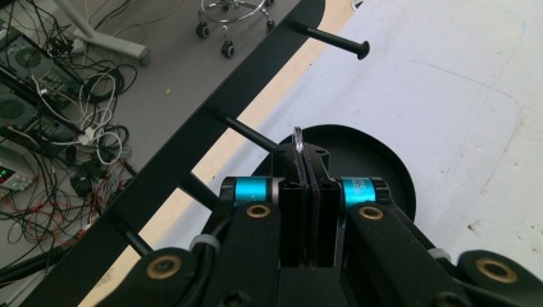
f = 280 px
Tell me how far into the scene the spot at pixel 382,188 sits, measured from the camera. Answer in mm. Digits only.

85

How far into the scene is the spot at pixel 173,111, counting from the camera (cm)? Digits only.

123.8

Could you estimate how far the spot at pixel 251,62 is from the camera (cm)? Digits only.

13.8

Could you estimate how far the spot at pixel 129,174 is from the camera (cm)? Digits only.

113.7

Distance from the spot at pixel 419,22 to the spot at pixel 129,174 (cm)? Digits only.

112.3

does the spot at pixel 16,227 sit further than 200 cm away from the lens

no

